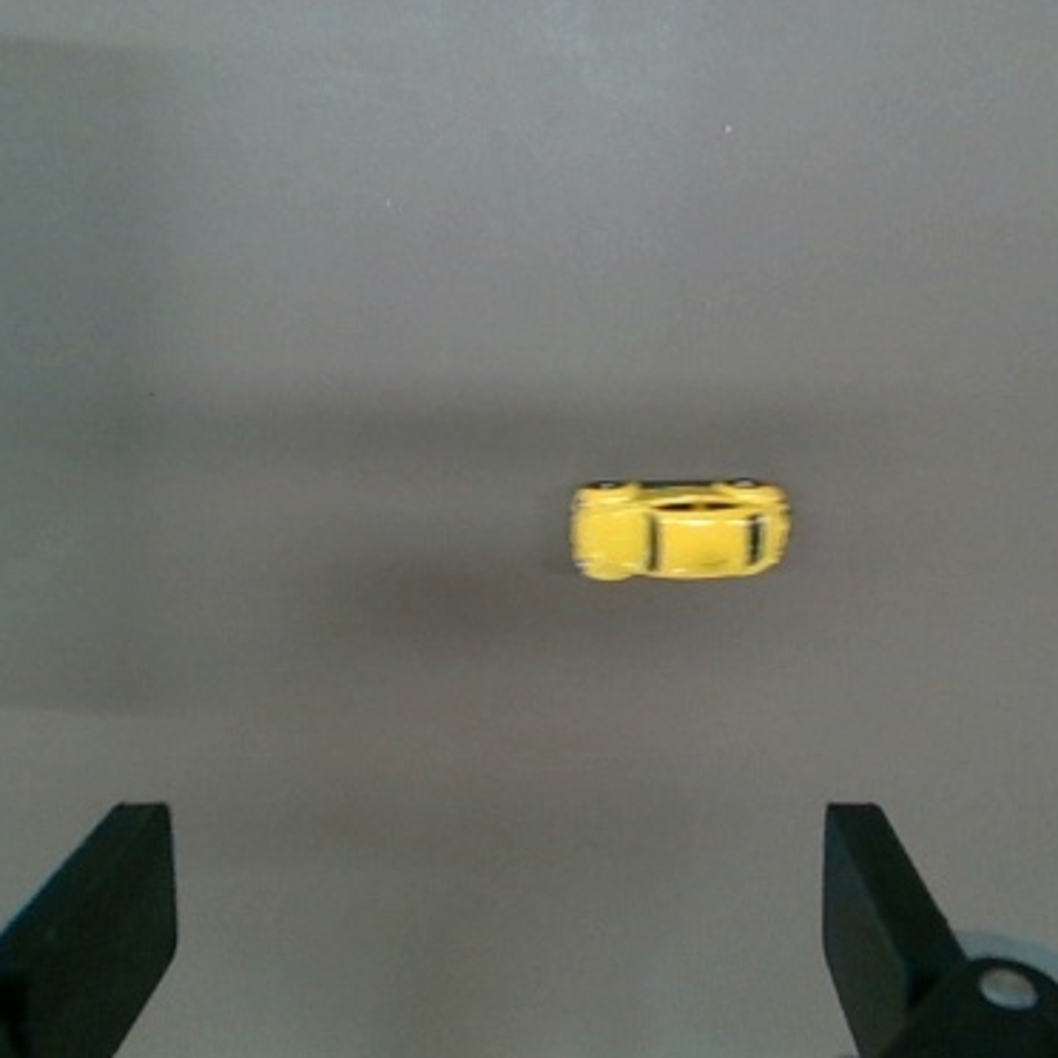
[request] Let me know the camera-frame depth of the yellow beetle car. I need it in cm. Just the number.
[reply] 51.1
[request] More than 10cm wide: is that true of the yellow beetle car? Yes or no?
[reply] no
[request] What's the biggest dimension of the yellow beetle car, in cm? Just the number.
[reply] 10.3
